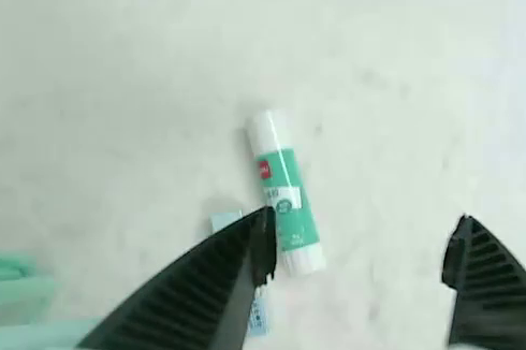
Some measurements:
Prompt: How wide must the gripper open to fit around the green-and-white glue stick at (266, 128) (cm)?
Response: 2.1 cm

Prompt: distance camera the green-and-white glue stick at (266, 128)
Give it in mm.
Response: 271 mm

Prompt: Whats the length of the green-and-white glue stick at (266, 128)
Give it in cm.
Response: 9.4 cm

